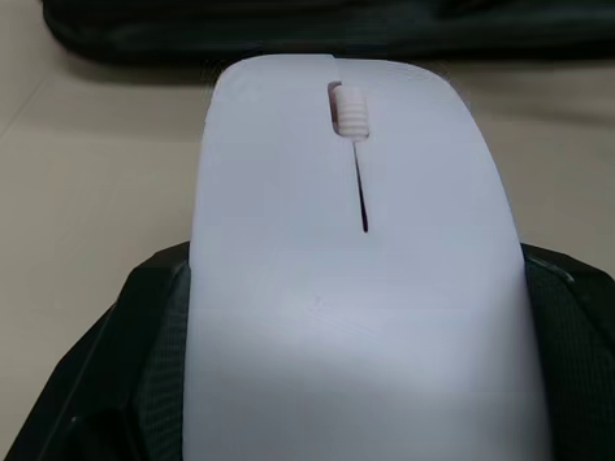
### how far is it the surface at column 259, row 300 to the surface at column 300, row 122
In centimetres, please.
3.6

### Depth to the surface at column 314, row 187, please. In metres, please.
0.084

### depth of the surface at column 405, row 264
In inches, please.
3.0

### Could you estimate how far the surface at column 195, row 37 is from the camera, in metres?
0.216

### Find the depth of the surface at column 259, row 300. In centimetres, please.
7.3

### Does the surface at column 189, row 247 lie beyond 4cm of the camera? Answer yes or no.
yes

